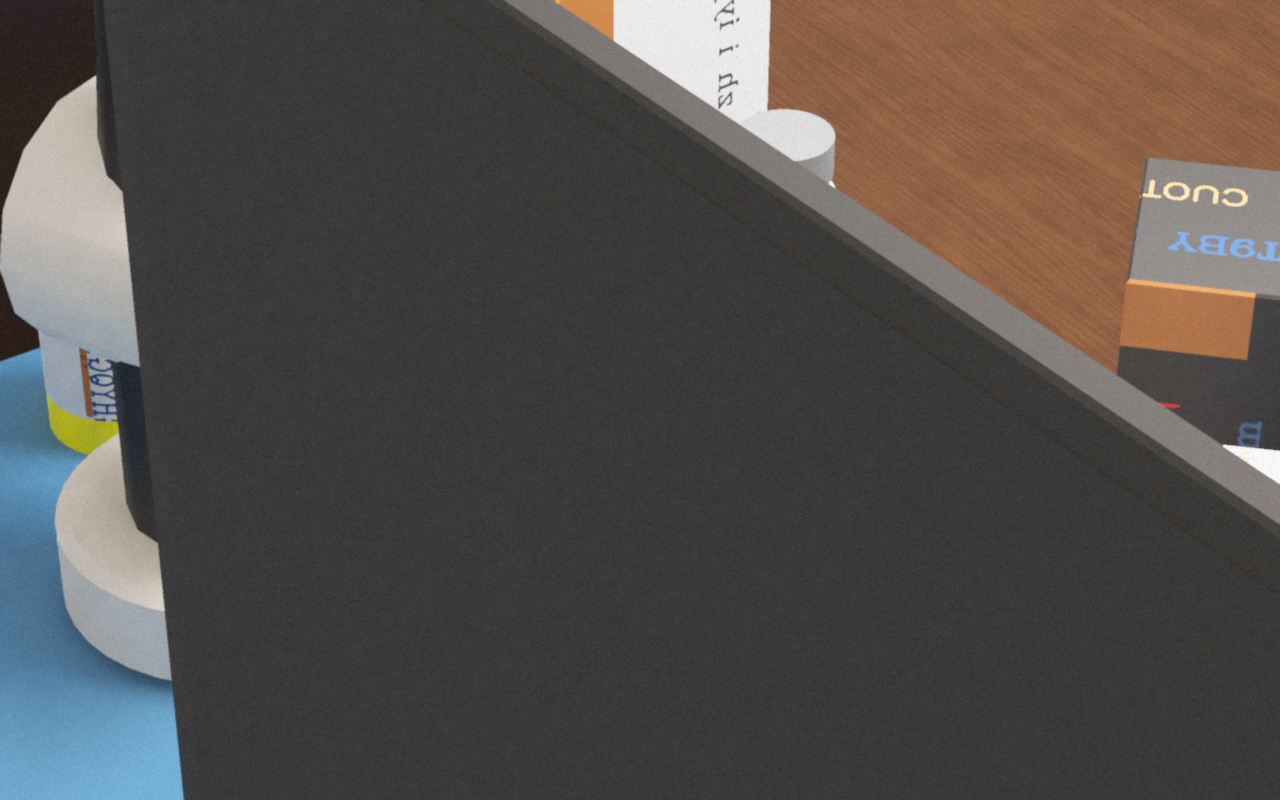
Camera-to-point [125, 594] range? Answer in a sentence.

The depth is 1.034 m.

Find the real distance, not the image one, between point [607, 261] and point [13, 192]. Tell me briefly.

About 0.502 m, straight-line.

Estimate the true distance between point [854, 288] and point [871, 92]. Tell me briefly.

2.529 m or so.

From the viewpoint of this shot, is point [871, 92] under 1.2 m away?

no

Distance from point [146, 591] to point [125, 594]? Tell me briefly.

~0.007 m

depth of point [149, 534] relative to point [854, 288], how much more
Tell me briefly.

0.573 m.

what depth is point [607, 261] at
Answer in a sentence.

That's 0.528 m.

